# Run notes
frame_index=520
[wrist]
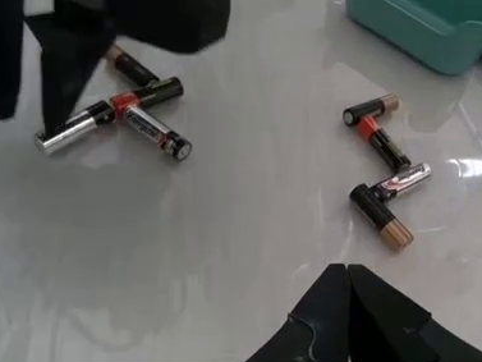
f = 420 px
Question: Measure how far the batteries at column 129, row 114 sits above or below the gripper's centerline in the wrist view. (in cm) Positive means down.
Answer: -2.1

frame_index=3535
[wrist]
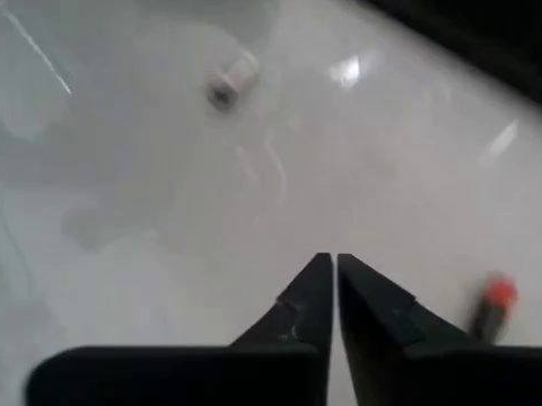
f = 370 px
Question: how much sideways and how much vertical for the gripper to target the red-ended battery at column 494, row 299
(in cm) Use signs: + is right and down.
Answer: [9.0, 5.6]

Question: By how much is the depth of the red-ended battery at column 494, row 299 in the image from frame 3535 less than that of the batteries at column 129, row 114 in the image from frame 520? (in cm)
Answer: 7.9

